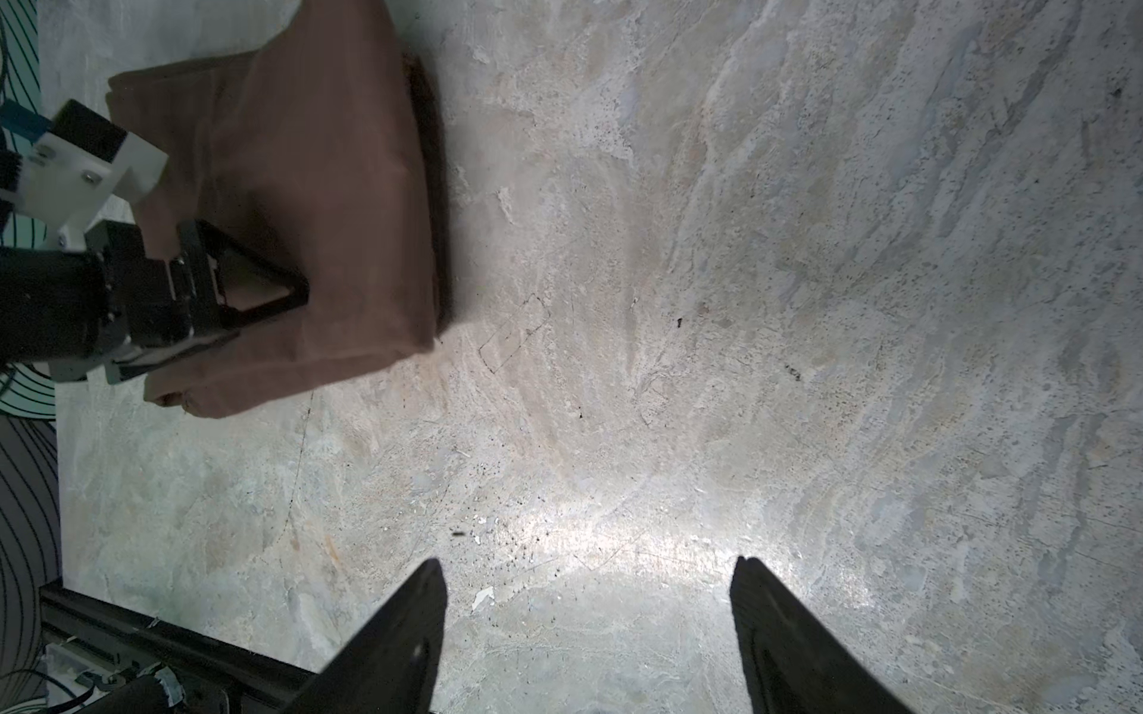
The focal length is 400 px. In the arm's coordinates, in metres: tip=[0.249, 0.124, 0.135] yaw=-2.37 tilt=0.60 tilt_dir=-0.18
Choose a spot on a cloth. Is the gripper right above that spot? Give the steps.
Cloth: pixel (283, 127)
Going straight down, the gripper lands at: (673, 455)
Offset right in the picture: about -0.264 m
Offset up in the picture: about 0.203 m
Picture right, in the arm's axes = (cos(yaw), sin(yaw)) = (cos(-2.37), sin(-2.37)) = (-0.717, -0.697)
Picture up, in the arm's axes = (-sin(yaw), cos(yaw)) = (0.697, -0.717)
Move = offset right * picture right + offset up * picture up = -0.264 * (-0.717, -0.697) + 0.203 * (0.697, -0.717) = (0.331, 0.038) m
Goal = tip + move = (0.249, 0.124) + (0.331, 0.038) = (0.580, 0.162) m
Distance to move = sqrt(0.331^2 + 0.038^2) = 0.333 m
Lined up (within 0.02 m)? 0.333 >= 0.02, so no
